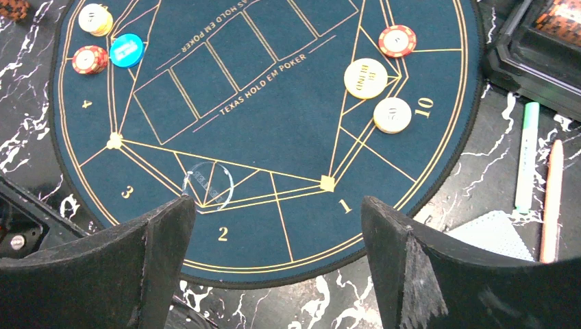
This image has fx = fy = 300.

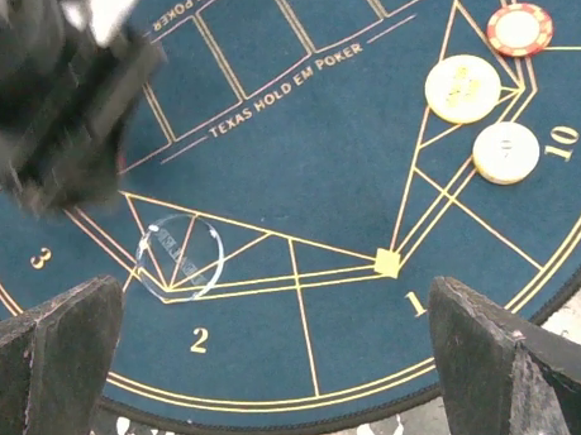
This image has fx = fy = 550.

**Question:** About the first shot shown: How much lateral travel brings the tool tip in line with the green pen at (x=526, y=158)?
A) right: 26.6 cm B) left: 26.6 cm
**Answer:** A

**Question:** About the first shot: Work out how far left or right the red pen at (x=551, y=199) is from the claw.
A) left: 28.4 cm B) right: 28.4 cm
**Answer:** B

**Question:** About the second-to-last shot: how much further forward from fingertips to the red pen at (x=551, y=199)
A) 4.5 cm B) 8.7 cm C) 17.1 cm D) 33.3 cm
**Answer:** B

